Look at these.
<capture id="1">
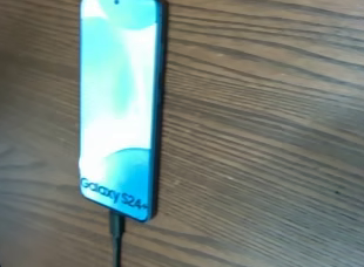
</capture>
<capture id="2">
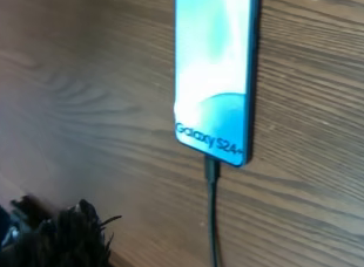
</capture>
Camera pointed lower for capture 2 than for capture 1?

Yes.

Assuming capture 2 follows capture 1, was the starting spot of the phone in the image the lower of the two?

Yes.

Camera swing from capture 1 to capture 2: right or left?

Left.

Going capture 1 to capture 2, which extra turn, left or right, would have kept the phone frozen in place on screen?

Right.

